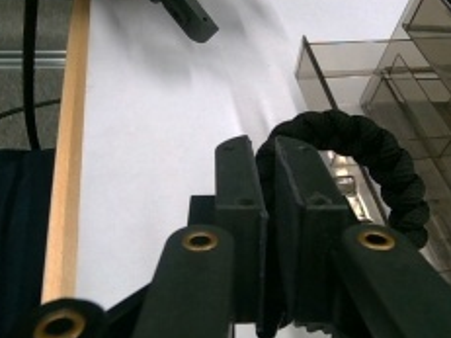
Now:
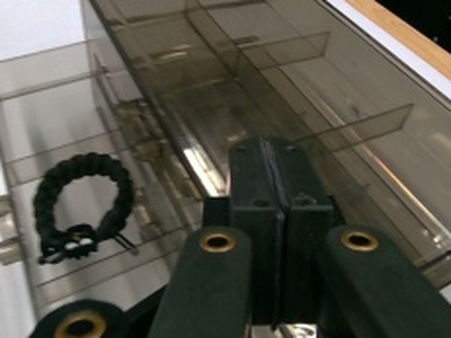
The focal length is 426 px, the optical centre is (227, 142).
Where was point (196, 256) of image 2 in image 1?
on the gripper
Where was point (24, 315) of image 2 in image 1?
hidden
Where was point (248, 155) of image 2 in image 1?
on the gripper
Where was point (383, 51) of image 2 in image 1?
out of view
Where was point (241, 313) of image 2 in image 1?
on the gripper
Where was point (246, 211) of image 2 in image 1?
on the gripper
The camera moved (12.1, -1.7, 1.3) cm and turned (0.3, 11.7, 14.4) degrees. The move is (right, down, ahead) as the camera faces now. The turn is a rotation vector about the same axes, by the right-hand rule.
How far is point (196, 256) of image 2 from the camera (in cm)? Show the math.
Match in image 1: it moves with the camera, so can't triangulate
Depth: about 6.5 cm
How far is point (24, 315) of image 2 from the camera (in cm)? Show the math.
Match in image 1: hidden, so can't triangulate
Depth: about 20.9 cm
